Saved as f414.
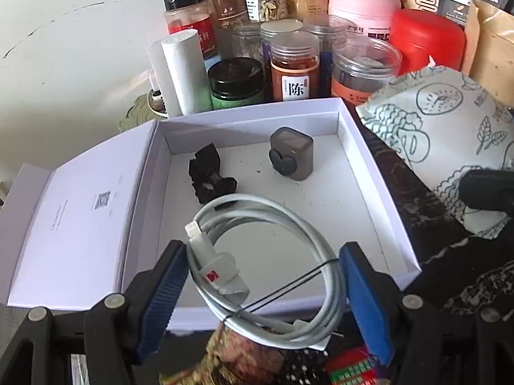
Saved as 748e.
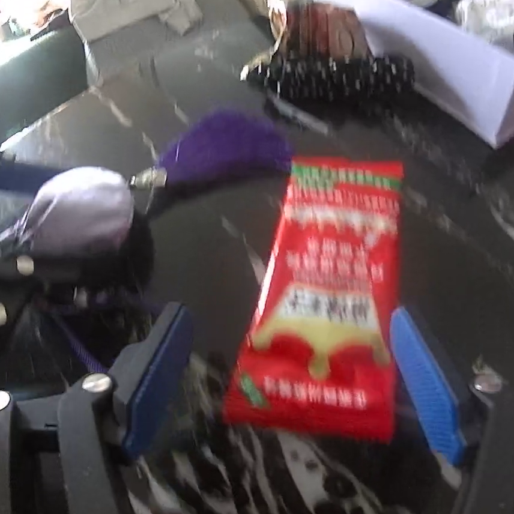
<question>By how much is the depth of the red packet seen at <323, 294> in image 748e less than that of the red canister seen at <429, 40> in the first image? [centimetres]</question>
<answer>12.3 cm</answer>
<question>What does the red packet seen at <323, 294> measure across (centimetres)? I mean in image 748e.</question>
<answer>5.5 cm</answer>
